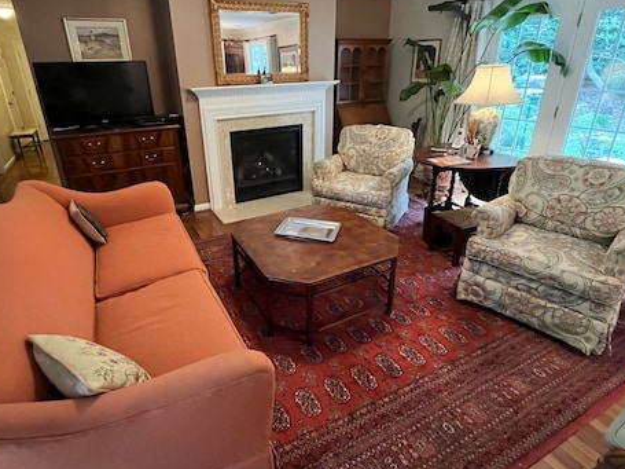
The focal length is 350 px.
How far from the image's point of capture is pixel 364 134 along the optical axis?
138 inches

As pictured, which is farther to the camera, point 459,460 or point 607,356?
point 607,356

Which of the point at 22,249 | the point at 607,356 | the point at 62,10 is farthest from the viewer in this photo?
the point at 62,10

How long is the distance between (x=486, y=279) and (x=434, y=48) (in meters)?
3.26

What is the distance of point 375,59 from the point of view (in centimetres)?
472

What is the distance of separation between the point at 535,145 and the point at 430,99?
1.44m

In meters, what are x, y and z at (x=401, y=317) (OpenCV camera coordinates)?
(0.53, 0.49, 2.24)

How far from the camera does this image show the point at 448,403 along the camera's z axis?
171 cm

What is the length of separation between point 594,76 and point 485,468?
323 centimetres

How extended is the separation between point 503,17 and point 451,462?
12.4 ft

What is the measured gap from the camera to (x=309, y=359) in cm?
191

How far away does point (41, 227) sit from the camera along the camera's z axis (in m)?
1.59

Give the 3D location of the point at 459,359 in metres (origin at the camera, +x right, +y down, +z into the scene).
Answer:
(0.75, 0.64, 1.95)

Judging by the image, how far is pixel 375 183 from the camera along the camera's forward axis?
10.5ft

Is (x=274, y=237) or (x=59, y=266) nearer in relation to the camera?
(x=59, y=266)

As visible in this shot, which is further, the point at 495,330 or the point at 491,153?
the point at 491,153

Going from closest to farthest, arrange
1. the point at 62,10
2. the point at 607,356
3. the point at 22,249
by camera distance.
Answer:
1. the point at 22,249
2. the point at 607,356
3. the point at 62,10

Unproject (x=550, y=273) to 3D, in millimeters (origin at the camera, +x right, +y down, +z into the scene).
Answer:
(1236, 191, 1972)

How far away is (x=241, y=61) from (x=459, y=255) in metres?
2.74

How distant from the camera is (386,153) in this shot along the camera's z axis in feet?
11.1

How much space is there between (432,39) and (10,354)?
15.9 feet

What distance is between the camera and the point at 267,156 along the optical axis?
4090mm

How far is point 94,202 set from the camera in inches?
87.2
